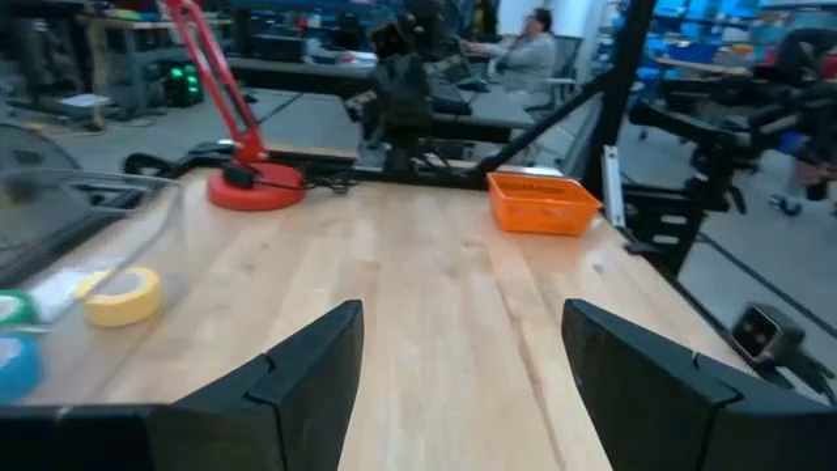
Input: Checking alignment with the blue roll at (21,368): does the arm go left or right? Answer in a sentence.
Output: With respect to the fingers, the blue roll at (21,368) is located on the left.
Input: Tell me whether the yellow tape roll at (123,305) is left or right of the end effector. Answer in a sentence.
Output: To bring the tool in line with the yellow tape roll at (123,305), nudge it left.
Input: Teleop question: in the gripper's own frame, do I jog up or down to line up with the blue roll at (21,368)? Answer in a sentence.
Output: To aim directly at the blue roll at (21,368), the end effector must shift, in its own frame, down.
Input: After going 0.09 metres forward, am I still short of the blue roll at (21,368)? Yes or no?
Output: Yes
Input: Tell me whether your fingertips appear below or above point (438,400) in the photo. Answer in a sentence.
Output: In the photo, the fingertips are above point (438,400).
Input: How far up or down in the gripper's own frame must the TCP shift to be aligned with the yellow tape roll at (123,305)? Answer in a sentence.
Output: The up/down move of the end effector in its own frame that lines it up with the yellow tape roll at (123,305) is 12.4 centimetres down.
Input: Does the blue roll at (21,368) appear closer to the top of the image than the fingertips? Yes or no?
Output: No.
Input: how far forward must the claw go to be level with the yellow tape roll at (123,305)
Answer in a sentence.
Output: The gripper's remaining advance to be level with the yellow tape roll at (123,305) is 22.8 centimetres.
